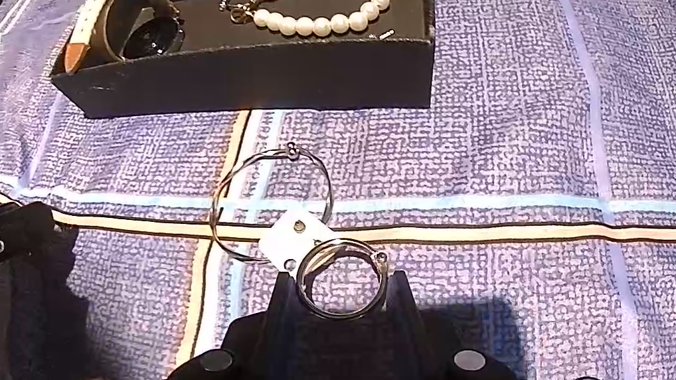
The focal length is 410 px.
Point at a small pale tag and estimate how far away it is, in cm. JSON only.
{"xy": [297, 232], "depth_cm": 15.6}
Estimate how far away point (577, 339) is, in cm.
11.7
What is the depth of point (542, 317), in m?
0.124
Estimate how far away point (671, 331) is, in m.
0.108
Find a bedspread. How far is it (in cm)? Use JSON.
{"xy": [596, 196], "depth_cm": 14.3}
